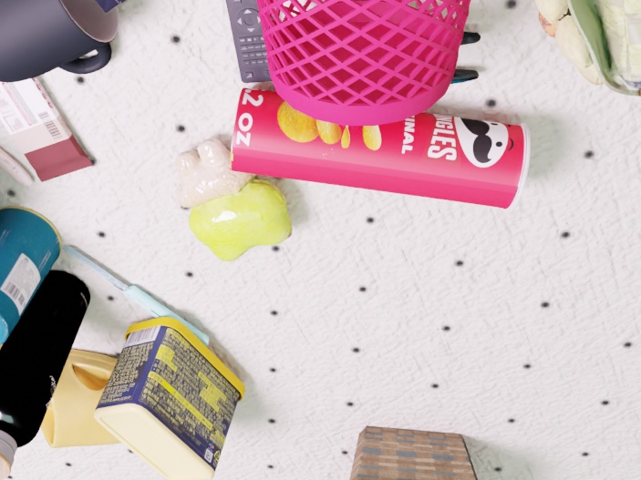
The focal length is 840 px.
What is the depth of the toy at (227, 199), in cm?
72.3
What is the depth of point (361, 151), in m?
0.622
